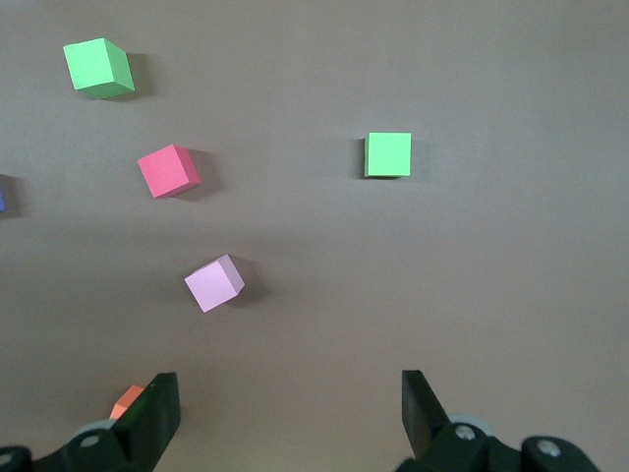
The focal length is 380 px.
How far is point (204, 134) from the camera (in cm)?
60.8
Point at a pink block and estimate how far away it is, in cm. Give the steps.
Pixel: (169, 169)
Edge pixels: (146, 181), (192, 161)
Apparent size = sqrt((192 - 146)**2 + (181 - 161)**2) = 50 px
Physical size ~ 7.5 cm
Depth = focal length * physical size / apparent size = 380 * 7.5 / 50 = 57.0 cm
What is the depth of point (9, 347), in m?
0.659
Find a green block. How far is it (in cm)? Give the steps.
Pixel: (96, 63)
Edge pixels: (92, 41), (106, 98)
Apparent size = sqrt((106 - 92)**2 + (98 - 41)**2) = 59 px
Physical size ~ 8.2 cm
Depth = focal length * physical size / apparent size = 380 * 8.2 / 59 = 52.8 cm
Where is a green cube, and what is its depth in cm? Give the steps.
Pixel: (387, 149)
Edge pixels: (365, 154), (410, 154)
Apparent size = 410 - 365 = 45 px
Physical size ~ 6.4 cm
Depth = focal length * physical size / apparent size = 380 * 6.4 / 45 = 54.0 cm
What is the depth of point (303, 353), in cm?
64.9
